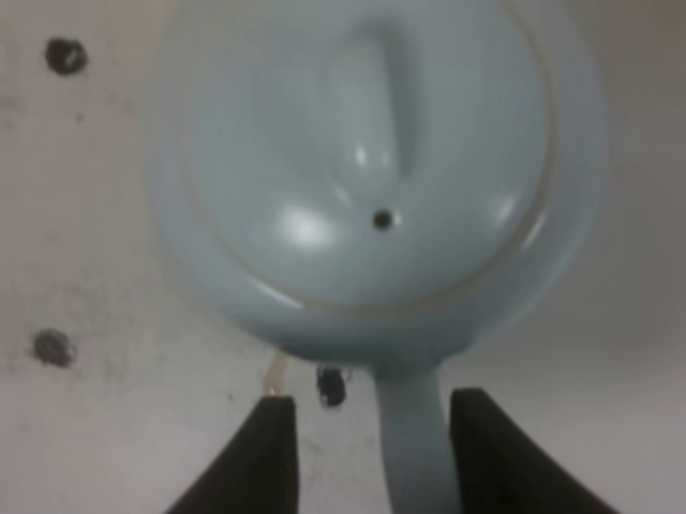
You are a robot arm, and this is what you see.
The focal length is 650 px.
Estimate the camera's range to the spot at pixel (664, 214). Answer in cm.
I'd estimate 15.5 centimeters.
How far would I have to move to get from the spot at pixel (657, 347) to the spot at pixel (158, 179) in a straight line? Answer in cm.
The distance is about 12.5 centimeters.
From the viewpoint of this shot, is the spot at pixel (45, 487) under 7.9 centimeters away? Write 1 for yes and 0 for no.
0
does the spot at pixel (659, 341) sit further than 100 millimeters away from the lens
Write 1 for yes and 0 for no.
1
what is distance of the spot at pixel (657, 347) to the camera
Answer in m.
Maybe 0.158 meters.
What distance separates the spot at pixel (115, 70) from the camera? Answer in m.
That's 0.158 meters.
